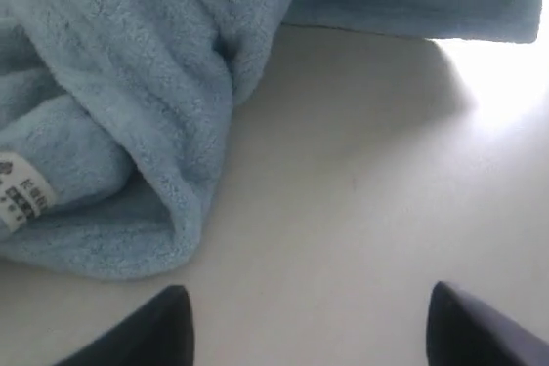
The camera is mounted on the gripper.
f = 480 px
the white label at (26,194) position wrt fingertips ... 4.2 inches to the left / 0.6 inches up / 2.8 inches forward
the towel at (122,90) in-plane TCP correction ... 3.4 inches to the left / 1.9 inches up
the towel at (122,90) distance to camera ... 8.5 inches
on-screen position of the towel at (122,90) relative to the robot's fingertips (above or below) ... above
